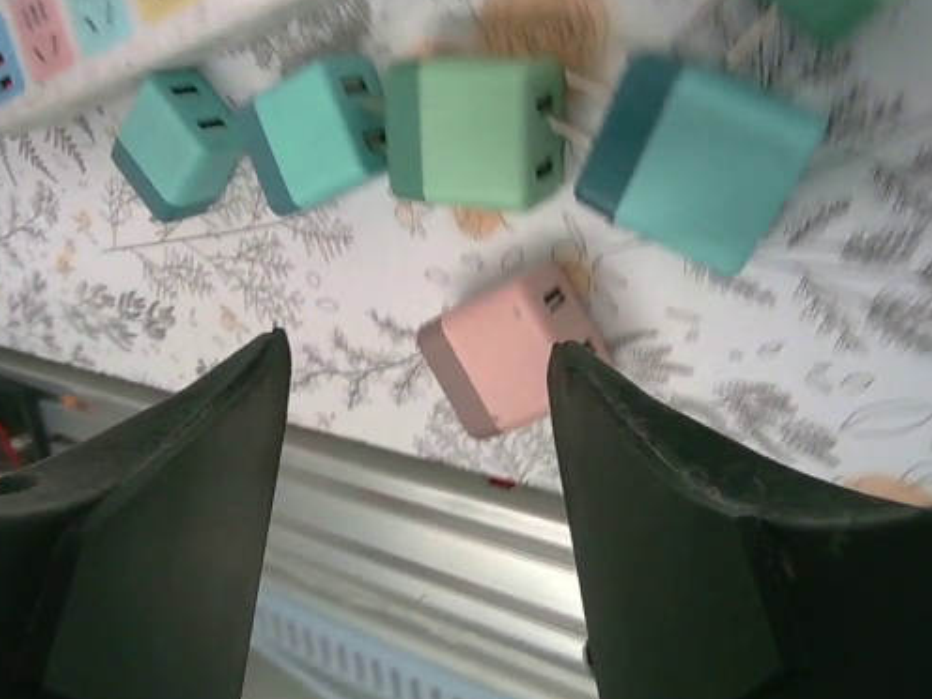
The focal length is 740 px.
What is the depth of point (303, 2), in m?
0.229
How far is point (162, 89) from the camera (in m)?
0.273
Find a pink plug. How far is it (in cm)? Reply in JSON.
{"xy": [506, 346], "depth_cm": 21.4}
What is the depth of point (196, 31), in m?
0.243
